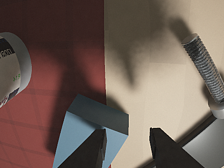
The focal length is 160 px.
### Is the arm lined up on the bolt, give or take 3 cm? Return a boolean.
false

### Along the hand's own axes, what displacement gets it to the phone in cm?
About 8.1 cm to the right, 2.4 cm down and 1.9 cm forward.

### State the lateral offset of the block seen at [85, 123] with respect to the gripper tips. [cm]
My estimate is 2.5 cm to the left.

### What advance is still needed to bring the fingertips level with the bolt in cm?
It's 1.1 cm.

